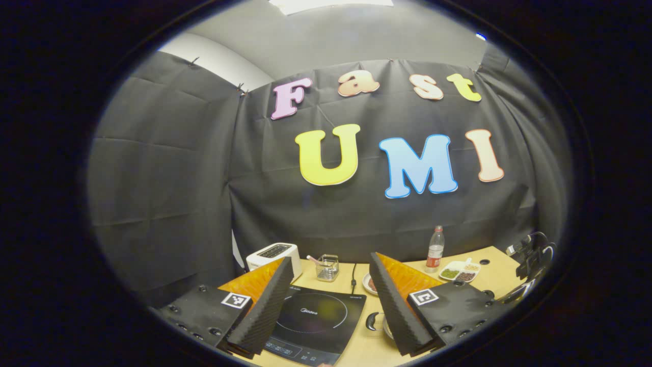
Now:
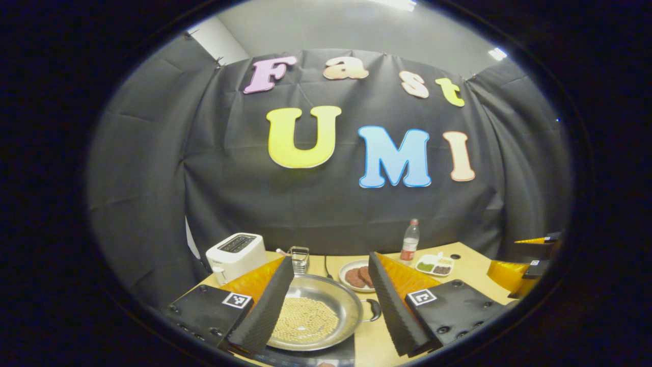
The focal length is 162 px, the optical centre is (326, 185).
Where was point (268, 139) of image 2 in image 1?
[299, 161]
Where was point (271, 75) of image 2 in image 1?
[292, 100]
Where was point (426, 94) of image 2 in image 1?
[440, 94]
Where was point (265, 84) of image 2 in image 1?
[288, 109]
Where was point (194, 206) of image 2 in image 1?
[239, 221]
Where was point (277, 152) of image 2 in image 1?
[308, 172]
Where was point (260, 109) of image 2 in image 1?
[288, 133]
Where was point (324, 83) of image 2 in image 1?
[341, 101]
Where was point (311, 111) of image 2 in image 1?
[333, 131]
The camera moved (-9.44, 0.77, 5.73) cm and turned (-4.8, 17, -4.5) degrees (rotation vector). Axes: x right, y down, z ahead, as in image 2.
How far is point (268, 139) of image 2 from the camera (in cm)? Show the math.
Match in image 1: (299, 161)
Lens distortion: too large to triangulate
Depth by eye ≈ 67.9 cm
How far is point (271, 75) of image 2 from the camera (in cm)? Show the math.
Match in image 1: (292, 100)
Lens distortion: too large to triangulate
Depth by eye ≈ 69.8 cm
